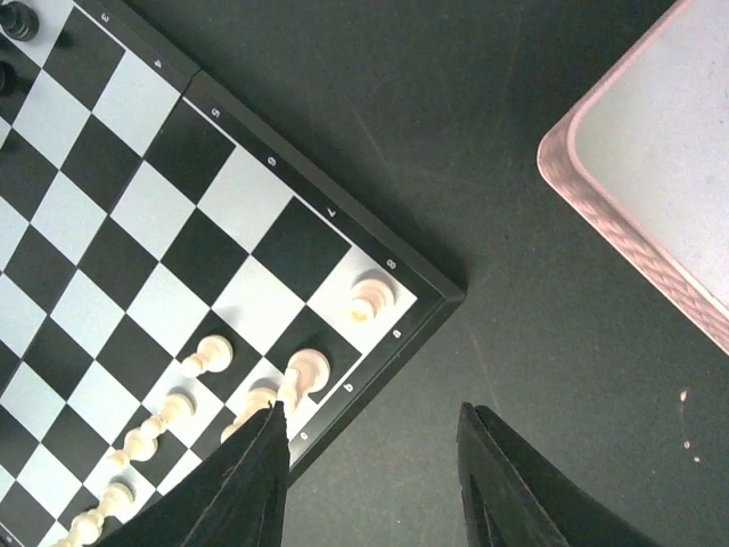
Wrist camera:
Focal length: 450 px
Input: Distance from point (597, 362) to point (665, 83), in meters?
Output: About 0.106 m apart.
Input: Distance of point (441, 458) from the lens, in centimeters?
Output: 19.8 cm or so.
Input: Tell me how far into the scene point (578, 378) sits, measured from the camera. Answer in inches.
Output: 7.1 in, roughly.
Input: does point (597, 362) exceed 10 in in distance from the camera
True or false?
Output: False
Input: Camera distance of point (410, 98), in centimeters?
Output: That's 17.8 cm.
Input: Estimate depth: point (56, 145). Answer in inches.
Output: Around 7.9 in.
